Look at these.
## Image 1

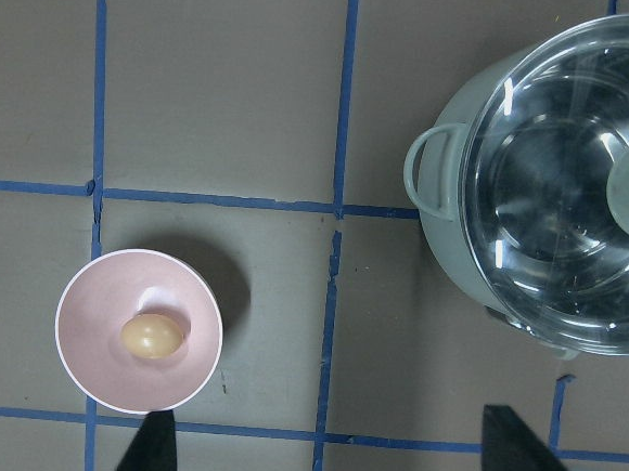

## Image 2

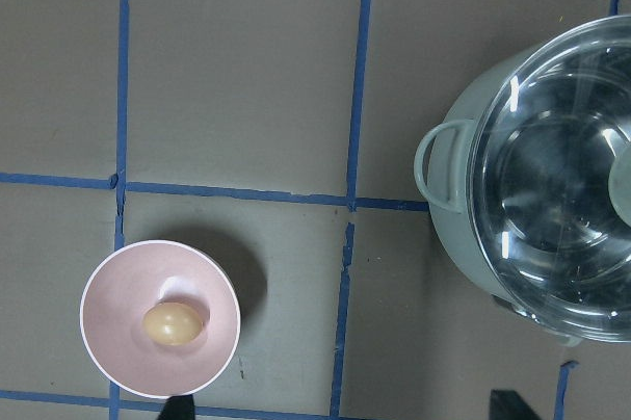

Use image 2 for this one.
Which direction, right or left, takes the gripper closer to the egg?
left

